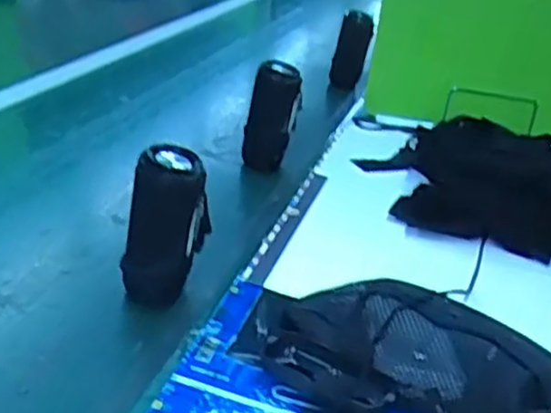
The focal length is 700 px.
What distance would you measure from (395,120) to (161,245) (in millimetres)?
616

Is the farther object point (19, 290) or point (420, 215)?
point (420, 215)

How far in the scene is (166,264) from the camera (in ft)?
2.111

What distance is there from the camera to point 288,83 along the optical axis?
0.896 metres

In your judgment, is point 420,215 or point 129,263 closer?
point 129,263

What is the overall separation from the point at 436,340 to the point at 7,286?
1.283 feet

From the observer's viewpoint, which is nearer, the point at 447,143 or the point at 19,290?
the point at 19,290

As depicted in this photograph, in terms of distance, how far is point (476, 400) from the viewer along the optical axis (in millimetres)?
539

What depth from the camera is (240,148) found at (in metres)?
0.985

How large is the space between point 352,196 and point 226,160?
18.2 cm

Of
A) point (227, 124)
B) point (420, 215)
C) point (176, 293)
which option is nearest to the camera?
point (176, 293)

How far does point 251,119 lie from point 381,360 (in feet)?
1.506

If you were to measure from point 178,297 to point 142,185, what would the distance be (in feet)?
0.418

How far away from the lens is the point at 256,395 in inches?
22.25

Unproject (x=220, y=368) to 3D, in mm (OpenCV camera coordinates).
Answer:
(-46, 135, 586)

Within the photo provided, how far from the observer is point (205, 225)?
25.99 inches

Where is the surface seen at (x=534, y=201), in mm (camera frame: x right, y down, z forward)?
(314, -6, 867)

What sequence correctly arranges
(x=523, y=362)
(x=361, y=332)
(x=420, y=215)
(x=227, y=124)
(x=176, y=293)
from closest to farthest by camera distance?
(x=523, y=362) → (x=361, y=332) → (x=176, y=293) → (x=420, y=215) → (x=227, y=124)

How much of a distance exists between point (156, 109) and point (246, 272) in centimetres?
41.1

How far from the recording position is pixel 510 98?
1.062m

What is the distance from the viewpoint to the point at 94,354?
603mm

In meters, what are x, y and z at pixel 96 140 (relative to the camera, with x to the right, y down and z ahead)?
(-0.248, -0.091, 0.970)

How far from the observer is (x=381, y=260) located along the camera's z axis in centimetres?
90.2
